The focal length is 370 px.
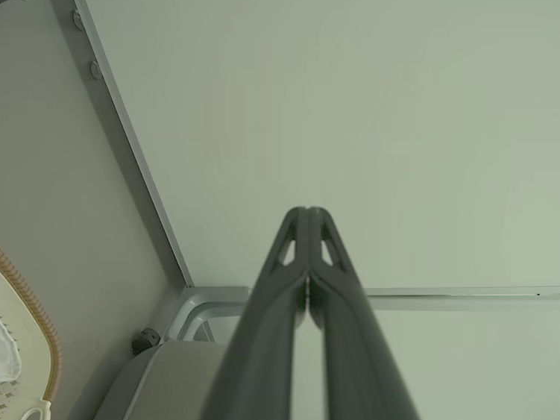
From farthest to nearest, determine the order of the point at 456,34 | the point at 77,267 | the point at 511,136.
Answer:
1. the point at 77,267
2. the point at 511,136
3. the point at 456,34

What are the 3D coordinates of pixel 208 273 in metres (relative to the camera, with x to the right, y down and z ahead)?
(-0.178, 0.159, 0.931)

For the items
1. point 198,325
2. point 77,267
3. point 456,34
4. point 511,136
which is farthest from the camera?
point 198,325

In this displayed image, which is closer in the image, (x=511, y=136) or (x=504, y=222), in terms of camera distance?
(x=511, y=136)

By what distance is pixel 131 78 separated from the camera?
2.201ft

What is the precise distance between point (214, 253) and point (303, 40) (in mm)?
524

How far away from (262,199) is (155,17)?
389 millimetres

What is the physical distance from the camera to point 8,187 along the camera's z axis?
552mm

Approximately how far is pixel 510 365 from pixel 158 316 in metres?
0.919

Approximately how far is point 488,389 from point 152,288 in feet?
3.130

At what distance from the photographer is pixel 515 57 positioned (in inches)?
20.84

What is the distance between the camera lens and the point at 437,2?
0.516m

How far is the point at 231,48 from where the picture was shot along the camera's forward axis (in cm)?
61.2

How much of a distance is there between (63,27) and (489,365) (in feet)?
4.052

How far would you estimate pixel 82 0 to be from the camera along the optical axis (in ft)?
1.985

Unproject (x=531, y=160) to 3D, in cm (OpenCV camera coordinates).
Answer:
(44.4, -8.8, 61.4)

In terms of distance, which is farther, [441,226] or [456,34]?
[441,226]

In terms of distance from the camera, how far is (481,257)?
76.7cm

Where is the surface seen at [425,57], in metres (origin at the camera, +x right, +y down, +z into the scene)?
(0.234, -0.245, 0.563)

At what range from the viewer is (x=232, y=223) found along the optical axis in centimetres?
83.0

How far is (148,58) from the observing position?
0.645 metres

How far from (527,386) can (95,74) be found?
1.312 m

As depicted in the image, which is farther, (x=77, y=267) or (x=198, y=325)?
(x=198, y=325)
